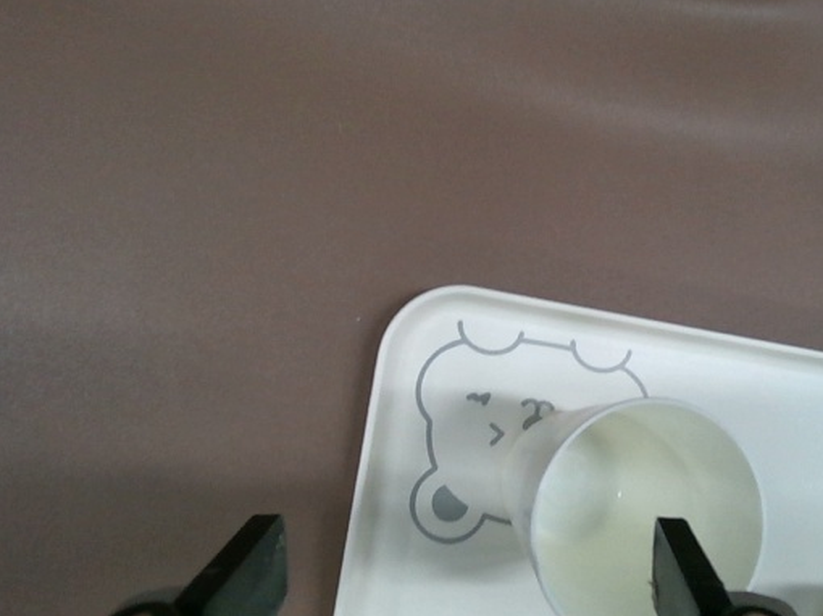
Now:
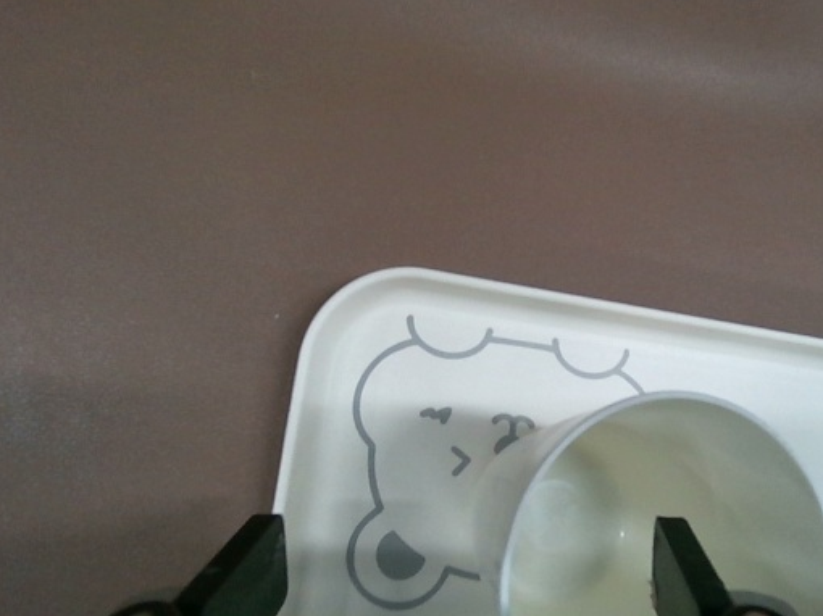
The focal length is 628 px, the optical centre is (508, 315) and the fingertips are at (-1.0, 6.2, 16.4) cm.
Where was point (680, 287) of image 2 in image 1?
[676, 299]
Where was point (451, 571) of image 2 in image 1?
[487, 517]
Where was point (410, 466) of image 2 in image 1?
[458, 437]
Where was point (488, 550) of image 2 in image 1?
[518, 503]
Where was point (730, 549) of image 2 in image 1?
[698, 507]
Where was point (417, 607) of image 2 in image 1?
[462, 541]
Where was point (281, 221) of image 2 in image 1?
[361, 245]
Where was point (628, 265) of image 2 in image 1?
[635, 281]
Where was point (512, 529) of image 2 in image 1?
[537, 488]
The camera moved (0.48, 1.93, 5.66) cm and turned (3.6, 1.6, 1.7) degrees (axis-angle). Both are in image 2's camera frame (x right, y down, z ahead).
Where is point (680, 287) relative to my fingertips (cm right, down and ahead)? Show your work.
In image 1: (676, 299)
Lens distortion: small
With the camera's turn undone = (676, 299) rotated by (-3.6, -1.6, -1.7) degrees = (657, 334)
Parallax in y = 334 - 287 = 47 px
Pixels from centre = 334 - 315 = 19 px
Depth = (focal length × move down - pixels from centre × move ahead) / parallax = (628 × 1.93 - 19 × 5.66) / 47 = (1212.04 - 107.54) / 47 = 1104.5 / 47 = 23.5 cm
Right of the camera = (x - centre x) × depth / focal length = (680 - 508) × 23.5 / 628 = 6.4 cm
Down from the camera = (y - centre y) × depth / focal length = (287 - 315) × 23.5 / 628 = -1.0 cm
From the fingertips = (right, down, depth) - fingertips = (6.4, -1.0, 23.5) - (-1.0, 6.2, 16.4) = (7.4, -7.2, 7.1) cm
Would the fingertips close on that exact spot? no
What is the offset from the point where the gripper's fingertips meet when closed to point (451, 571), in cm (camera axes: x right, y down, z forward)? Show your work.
In image 1: (487, 517)
Lens distortion: small
With the camera's turn undone = (487, 517) rotated by (-3.6, -1.6, -1.7) degrees = (475, 563)
Parallax in x = 475 - 451 = 24 px
Pixels from centre = 475 - 508 = -33 px
Depth = (focal length × move right - pixels from centre × move ahead) / parallax = (628 × 0.48 - (-33) × 5.66) / 24 = (301.44 - (-186.78)) / 24 = 488.22 / 24 = 20.3 cm
Right of the camera = (x - centre x) × depth / focal length = (451 - 508) × 20.3 / 628 = -1.8 cm
Down from the camera = (y - centre y) × depth / focal length = (571 - 315) × 20.3 / 628 = 8.3 cm
From the fingertips = (right, down, depth) - fingertips = (-1.8, 8.3, 20.3) - (-1.0, 6.2, 16.4) = (-0.8, 2.1, 3.9) cm
Would the fingertips close on that exact spot? no
